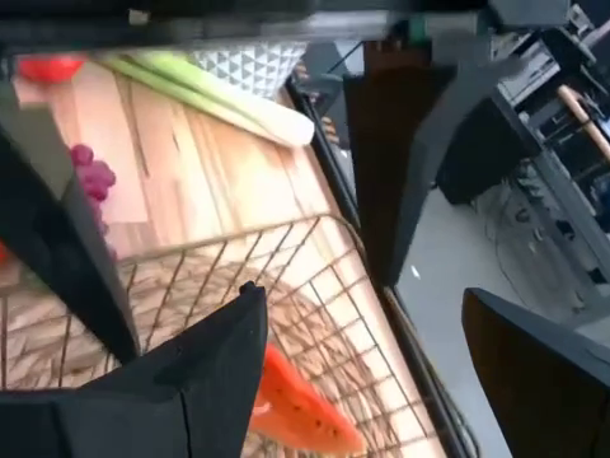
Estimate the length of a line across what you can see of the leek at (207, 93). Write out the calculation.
True span ~ 4.3 cm
Endpoints: (200, 109), (215, 76)
Span in pixels = sqrt((215 - 200)**2 + (109 - 76)**2) = 36 px
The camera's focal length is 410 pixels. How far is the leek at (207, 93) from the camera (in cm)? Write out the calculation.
Distance from the camera = focal length * true span / span in pixels = 410 * 4.3 / 36 = 49.0 cm
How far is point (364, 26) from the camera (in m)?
0.11
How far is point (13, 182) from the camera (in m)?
0.08
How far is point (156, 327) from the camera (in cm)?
33.1
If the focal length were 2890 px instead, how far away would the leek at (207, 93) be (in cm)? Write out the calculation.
Distance from the camera = focal length * true span / span in pixels = 2890 * 4.3 / 36 = 345.2 cm
